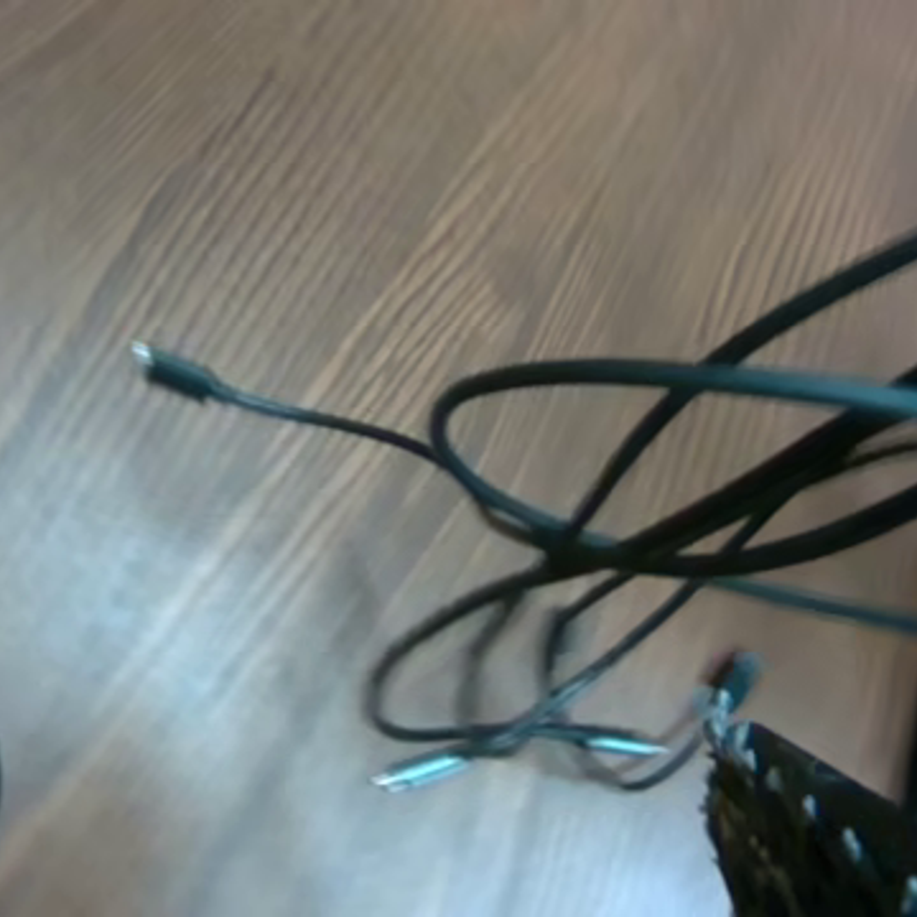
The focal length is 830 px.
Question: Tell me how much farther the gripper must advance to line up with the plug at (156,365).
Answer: Around 29 cm to go.

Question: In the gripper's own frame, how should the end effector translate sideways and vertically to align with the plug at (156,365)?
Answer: Go 10 cm to the left and 6 cm down.

